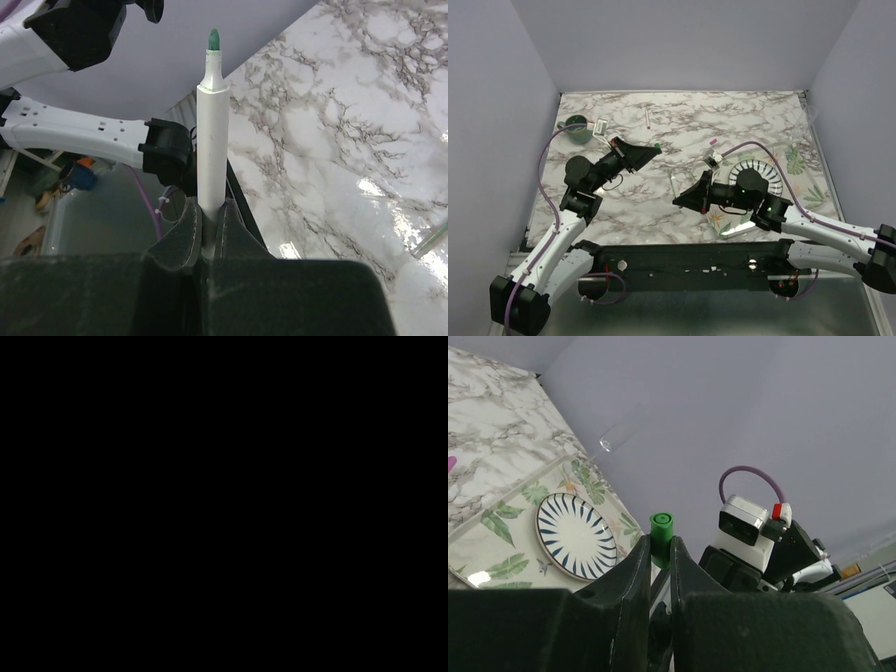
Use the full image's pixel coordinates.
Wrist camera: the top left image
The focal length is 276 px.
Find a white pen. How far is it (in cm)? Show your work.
Location: (211, 126)
Endpoints: (197, 144), (227, 144)
Apparent size = 227 - 197 = 30 px
Actual size ≈ 1.2 cm
Distance from the camera = focal length · actual size / apparent size = 276 · 1.2 / 30 = 11.0 cm
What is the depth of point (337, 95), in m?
0.450
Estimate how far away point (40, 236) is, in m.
2.180
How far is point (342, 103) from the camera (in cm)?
43.6
